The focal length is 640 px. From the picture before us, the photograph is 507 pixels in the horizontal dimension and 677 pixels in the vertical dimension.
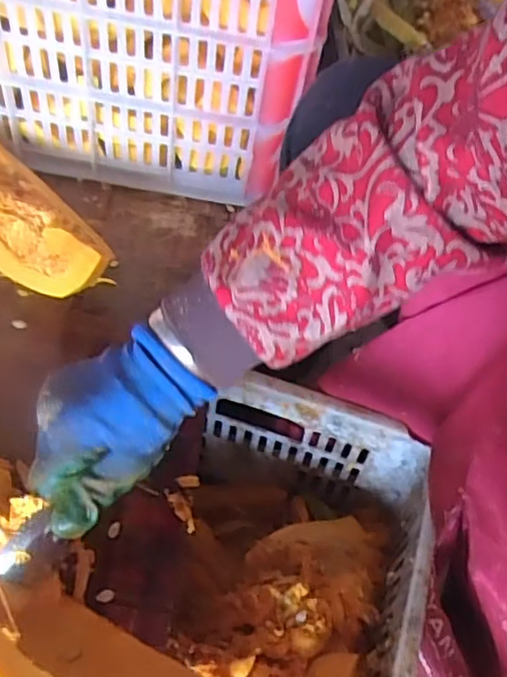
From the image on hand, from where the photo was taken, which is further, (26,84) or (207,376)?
(26,84)

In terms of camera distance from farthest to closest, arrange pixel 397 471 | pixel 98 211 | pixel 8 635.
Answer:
1. pixel 98 211
2. pixel 397 471
3. pixel 8 635

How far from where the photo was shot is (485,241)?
1.178 feet

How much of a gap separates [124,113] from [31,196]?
0.423ft

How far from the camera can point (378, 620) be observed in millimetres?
539

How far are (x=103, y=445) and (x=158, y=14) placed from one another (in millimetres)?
402

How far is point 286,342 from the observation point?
0.370 meters

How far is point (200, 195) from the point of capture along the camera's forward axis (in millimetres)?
717

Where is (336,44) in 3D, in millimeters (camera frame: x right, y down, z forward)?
(128, -455, 1052)

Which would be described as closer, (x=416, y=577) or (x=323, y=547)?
(x=416, y=577)

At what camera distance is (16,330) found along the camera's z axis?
0.546 metres

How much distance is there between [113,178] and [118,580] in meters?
0.449

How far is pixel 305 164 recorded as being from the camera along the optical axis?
0.383m

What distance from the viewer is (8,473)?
44.7cm

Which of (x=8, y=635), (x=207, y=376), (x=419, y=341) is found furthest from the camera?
(x=419, y=341)

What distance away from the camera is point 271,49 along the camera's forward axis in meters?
0.584

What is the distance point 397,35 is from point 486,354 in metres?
0.782

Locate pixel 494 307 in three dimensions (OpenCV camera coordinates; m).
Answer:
(0.168, -0.020, 0.454)

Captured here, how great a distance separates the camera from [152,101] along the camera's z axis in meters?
0.637

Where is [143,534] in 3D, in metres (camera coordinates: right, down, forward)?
(-0.079, 0.141, 0.442)

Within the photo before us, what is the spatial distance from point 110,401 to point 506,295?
0.279m

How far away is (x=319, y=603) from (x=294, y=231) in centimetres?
32.2
